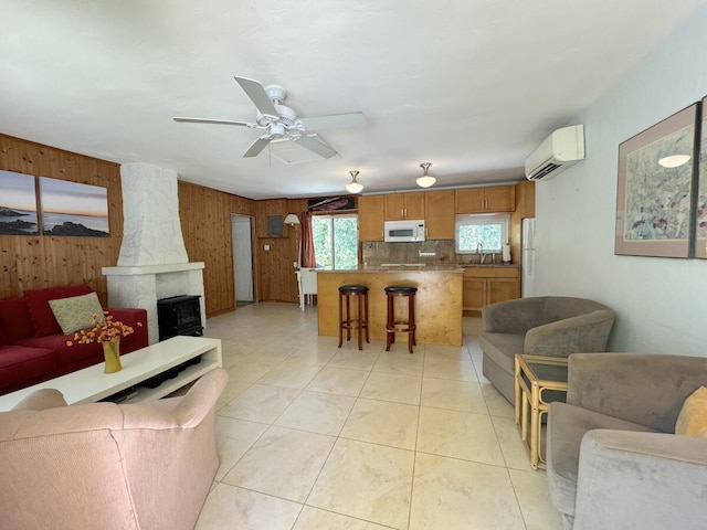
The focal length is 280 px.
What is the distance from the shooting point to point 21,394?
170 cm

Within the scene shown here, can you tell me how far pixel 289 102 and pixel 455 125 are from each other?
5.13 feet

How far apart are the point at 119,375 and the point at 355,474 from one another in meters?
1.73

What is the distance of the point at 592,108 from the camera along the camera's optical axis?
227cm

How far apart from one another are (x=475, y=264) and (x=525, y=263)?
32.9 inches

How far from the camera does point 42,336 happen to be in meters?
2.65

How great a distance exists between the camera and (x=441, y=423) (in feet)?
6.64

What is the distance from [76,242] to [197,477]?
11.5ft

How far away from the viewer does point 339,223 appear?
635cm

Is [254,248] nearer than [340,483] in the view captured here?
No

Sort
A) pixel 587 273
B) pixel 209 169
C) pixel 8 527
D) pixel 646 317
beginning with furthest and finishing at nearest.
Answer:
pixel 209 169 → pixel 587 273 → pixel 646 317 → pixel 8 527

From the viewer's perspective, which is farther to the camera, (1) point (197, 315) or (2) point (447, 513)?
(1) point (197, 315)

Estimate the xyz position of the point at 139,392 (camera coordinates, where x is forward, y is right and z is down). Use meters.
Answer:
(2.24, -1.72, 1.02)

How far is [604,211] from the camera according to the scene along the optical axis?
2117 millimetres

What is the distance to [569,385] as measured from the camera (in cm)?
143

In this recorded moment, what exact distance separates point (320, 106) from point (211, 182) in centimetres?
341

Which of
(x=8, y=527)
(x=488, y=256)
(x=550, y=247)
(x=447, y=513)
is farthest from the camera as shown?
(x=488, y=256)

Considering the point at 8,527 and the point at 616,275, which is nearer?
the point at 8,527

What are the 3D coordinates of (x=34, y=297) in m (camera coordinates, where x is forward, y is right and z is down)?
(2.70, -3.08, 0.32)

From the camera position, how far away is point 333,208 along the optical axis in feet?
20.3

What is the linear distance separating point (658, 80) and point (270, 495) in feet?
10.4

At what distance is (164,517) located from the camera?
110 cm

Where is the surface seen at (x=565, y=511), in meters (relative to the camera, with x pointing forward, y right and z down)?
(1.07, 0.81, 0.94)
